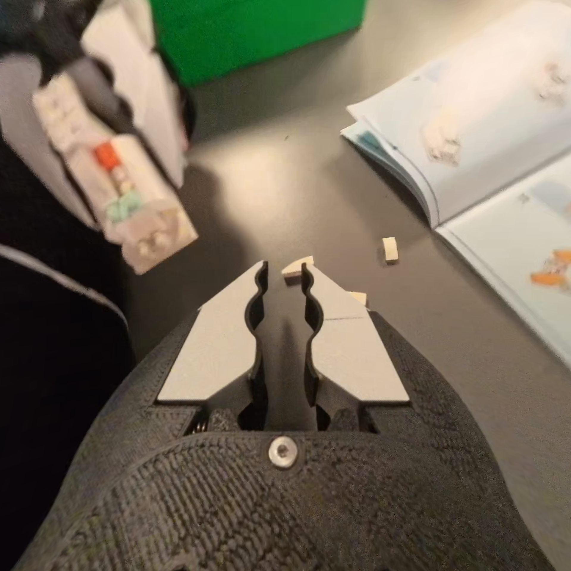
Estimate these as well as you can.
### what is distance of point (x=133, y=326) to the camera
Use meters.
0.189 m.

### What's the distance from my viewpoint to point (x=520, y=55)? Use meters.
0.175 m.

### How much more distant from the viewpoint is point (x=544, y=238) than point (x=526, y=547)? Use meters.
0.112 m.

### Measure how far point (x=526, y=547) and point (x=544, y=238) are from each other. Use meters.
0.183 m.

